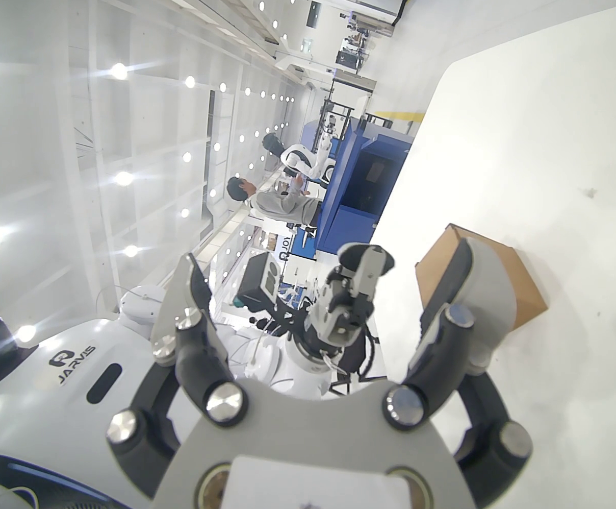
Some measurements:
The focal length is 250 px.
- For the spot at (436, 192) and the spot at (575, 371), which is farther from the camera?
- the spot at (436, 192)
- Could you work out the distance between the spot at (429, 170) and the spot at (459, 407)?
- 433 millimeters
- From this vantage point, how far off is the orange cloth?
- orange cloth not visible
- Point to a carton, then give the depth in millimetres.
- (526, 287), 229 millimeters
